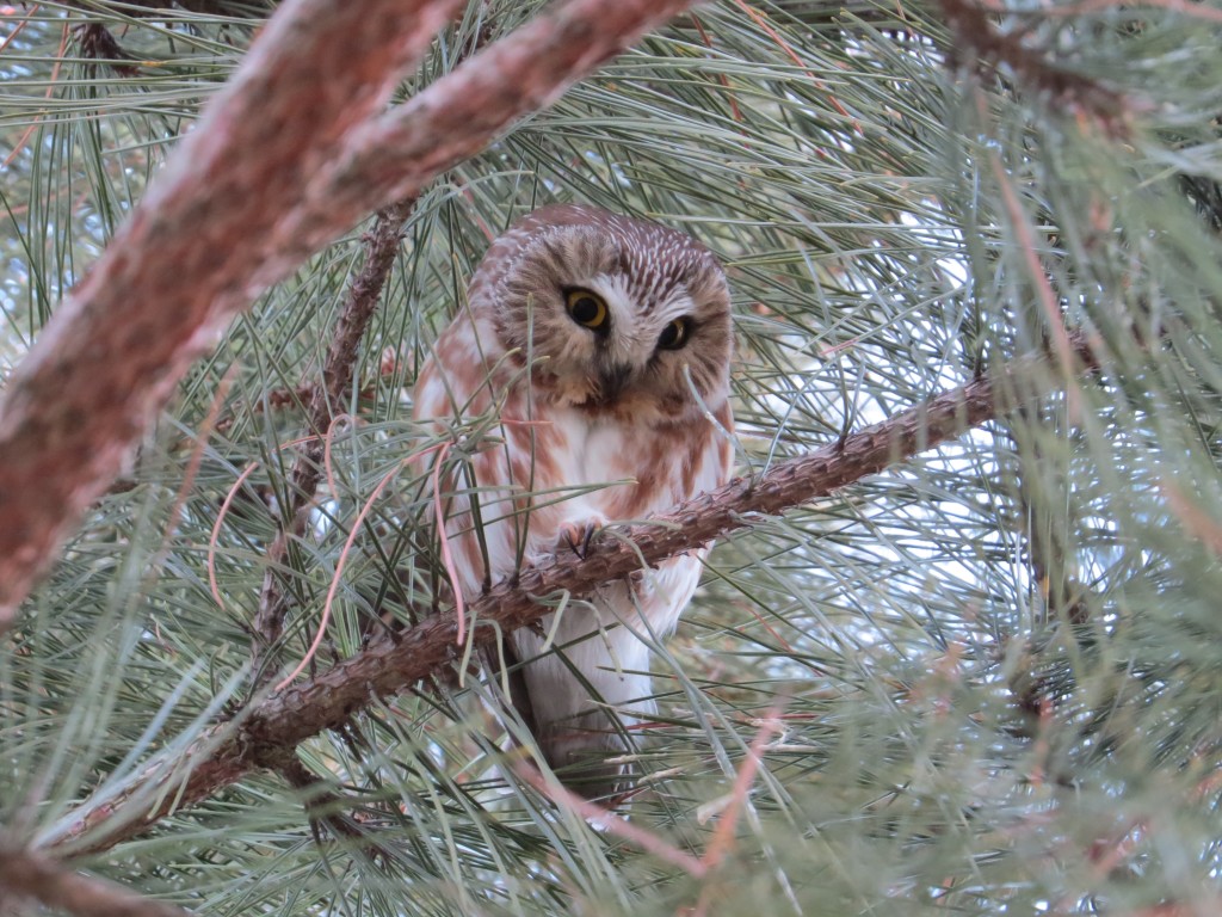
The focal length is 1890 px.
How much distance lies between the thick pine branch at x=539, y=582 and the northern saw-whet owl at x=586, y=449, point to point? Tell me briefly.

About 0.153 meters.

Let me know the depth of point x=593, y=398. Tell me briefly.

Maybe 0.627 meters.

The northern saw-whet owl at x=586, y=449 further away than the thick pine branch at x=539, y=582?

yes

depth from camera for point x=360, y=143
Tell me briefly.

0.356 meters, roughly.

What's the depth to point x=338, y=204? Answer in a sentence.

It's roughly 0.356 meters from the lens.

